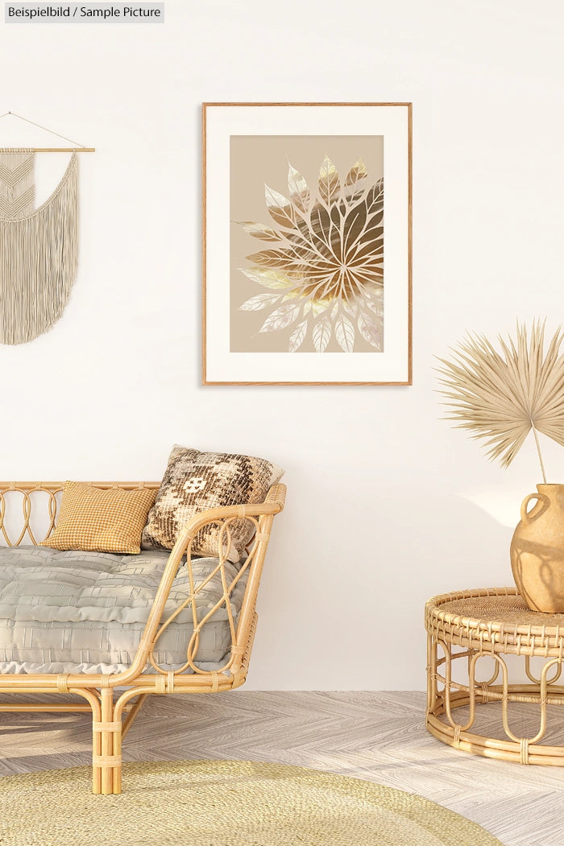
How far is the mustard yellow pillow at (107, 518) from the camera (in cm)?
268.4
